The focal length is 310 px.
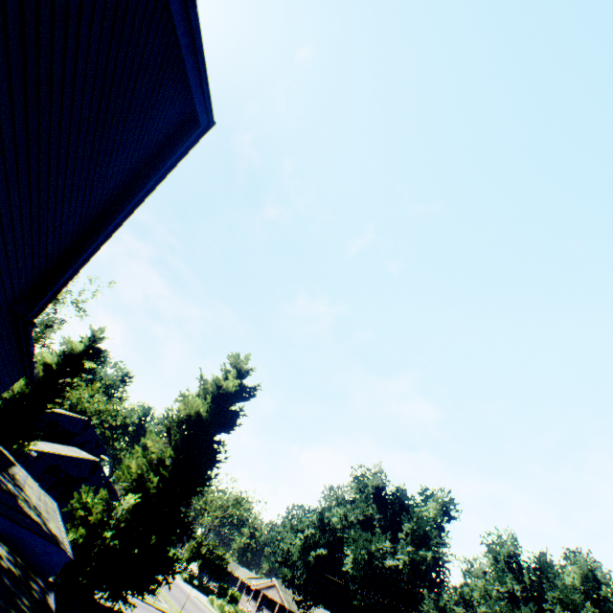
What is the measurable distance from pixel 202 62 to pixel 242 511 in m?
92.7

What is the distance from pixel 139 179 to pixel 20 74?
13.4 feet

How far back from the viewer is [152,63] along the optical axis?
484 cm

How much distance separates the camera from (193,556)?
57500 millimetres

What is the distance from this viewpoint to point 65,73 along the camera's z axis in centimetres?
379

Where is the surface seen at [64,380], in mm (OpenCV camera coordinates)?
(-24091, 7394, 30531)

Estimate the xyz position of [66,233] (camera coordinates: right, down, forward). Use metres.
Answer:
(-5.45, -1.66, 6.96)

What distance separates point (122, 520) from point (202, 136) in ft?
62.2

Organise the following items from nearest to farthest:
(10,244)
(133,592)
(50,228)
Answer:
(10,244)
(50,228)
(133,592)

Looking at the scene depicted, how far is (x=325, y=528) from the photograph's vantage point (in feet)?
128

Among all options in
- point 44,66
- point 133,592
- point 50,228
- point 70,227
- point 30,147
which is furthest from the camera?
point 133,592

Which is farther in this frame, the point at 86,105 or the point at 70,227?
the point at 70,227

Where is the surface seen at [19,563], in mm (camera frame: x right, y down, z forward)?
(-5506, 4936, 5883)

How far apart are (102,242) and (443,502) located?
149 feet

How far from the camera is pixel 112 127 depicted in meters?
5.30

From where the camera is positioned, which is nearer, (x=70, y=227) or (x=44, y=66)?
(x=44, y=66)

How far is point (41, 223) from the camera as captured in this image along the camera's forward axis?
19.4 ft

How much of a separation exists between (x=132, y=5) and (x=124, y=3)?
0.13 m

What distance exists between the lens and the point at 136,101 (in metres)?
5.24

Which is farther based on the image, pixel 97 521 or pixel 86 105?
pixel 97 521

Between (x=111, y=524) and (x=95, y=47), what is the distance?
19736mm

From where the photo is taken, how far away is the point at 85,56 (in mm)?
3832

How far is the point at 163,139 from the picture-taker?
7.02 m
